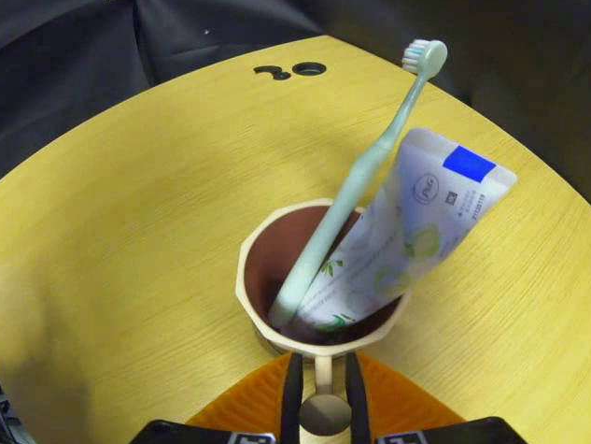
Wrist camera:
Work out whether the spot at pixel column 300, row 285 or the cup handle @ column 324, row 401 is the more distant one.
the spot at pixel column 300, row 285
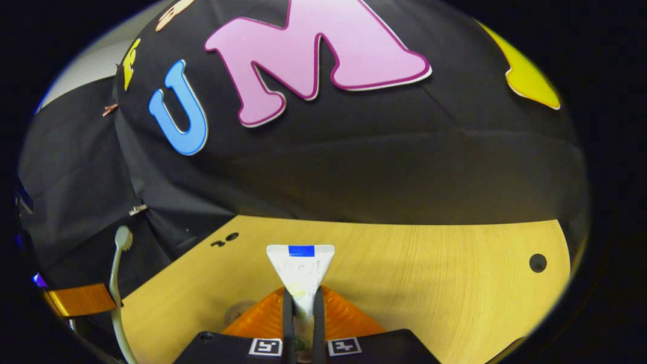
Work out whether the spot at pixel column 361, row 230 or the toothpaste @ column 300, row 271 is the more distant one.
the spot at pixel column 361, row 230
